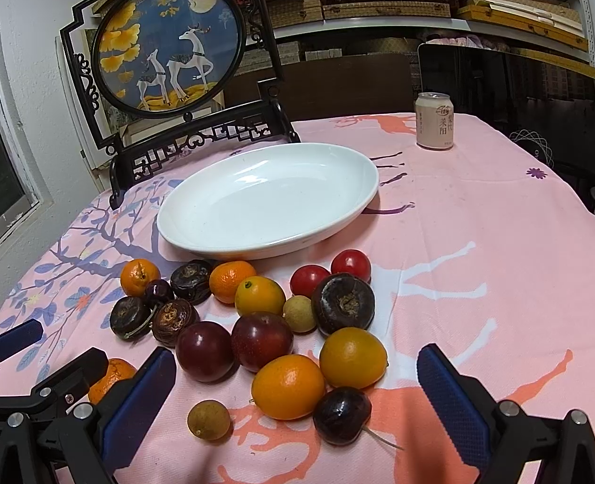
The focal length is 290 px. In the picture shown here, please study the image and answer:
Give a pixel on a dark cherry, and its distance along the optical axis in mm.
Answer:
(342, 415), 121 mm

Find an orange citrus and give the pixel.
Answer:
[288, 385]

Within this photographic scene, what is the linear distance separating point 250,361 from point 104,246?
0.34m

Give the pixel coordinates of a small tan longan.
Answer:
[209,420]

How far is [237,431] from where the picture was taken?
0.14m

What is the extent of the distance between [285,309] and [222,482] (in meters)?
0.12

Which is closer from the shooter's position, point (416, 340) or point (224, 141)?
point (416, 340)

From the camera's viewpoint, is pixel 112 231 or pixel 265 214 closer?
pixel 265 214

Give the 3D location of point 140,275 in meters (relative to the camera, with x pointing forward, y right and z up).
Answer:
(0.235, -0.142, -0.028)

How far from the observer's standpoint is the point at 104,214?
487 mm

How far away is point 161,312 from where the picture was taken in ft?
0.68

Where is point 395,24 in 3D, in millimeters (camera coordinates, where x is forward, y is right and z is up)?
(905, 397, 907)

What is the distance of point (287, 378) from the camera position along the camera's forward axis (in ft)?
0.45

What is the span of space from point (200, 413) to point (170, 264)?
19.3 cm

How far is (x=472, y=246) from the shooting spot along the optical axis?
0.23 m

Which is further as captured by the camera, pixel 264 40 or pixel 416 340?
pixel 264 40

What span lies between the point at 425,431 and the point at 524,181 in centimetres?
34.3

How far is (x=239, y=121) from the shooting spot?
55.0 cm

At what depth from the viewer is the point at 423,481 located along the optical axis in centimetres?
9.8

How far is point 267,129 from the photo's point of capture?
0.58m
